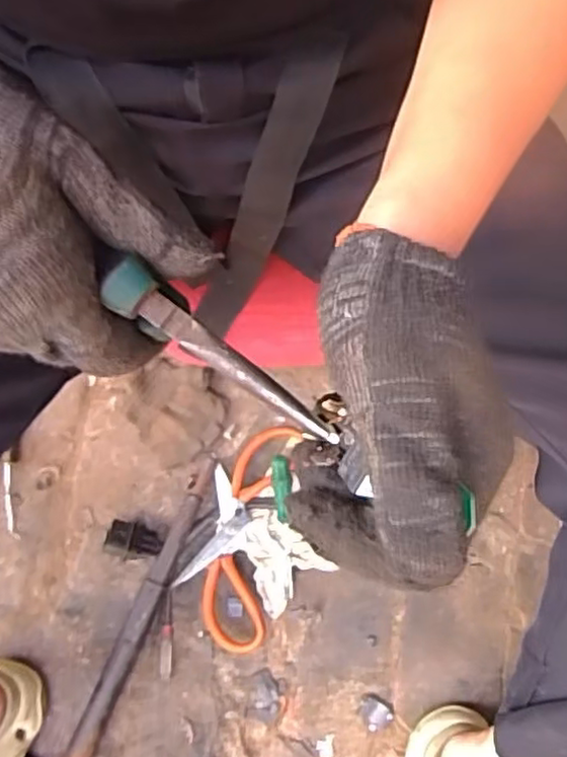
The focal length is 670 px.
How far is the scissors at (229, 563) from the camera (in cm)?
69.3
